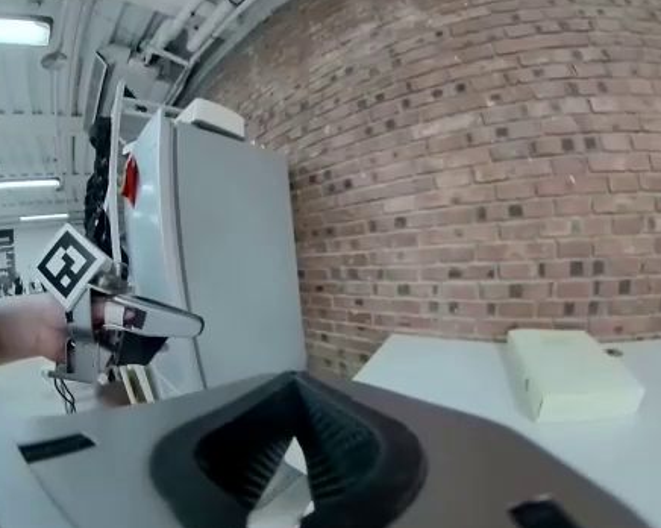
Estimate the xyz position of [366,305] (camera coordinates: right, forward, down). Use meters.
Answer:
(0.141, 0.892, 0.164)

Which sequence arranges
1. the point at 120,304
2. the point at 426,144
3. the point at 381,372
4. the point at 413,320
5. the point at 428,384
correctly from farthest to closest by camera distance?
the point at 413,320, the point at 426,144, the point at 381,372, the point at 428,384, the point at 120,304

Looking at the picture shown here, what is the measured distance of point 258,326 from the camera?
770 millimetres

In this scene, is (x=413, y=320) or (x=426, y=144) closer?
(x=426, y=144)

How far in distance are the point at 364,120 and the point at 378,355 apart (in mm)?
833

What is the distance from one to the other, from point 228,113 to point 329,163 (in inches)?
17.09

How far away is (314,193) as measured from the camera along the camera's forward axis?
3.103 ft

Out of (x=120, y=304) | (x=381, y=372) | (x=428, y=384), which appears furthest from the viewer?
(x=381, y=372)

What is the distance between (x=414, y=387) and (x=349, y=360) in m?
0.484

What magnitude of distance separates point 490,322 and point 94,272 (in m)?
0.918

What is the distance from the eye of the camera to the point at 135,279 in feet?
2.270

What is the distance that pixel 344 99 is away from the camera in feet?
2.648

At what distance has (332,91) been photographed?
82.7 centimetres

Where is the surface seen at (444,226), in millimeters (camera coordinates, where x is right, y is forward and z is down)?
(372, 706, -118)

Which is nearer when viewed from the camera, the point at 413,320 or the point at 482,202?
the point at 482,202

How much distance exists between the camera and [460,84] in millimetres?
591

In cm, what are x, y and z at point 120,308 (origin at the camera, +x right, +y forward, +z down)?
(-20.4, 16.7, 4.6)

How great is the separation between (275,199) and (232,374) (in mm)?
658

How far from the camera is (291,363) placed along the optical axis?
36.56 inches

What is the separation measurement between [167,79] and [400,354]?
238.0 cm

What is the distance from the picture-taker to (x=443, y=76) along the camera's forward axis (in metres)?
0.611

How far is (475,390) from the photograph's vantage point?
0.456 m

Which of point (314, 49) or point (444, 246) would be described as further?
point (314, 49)
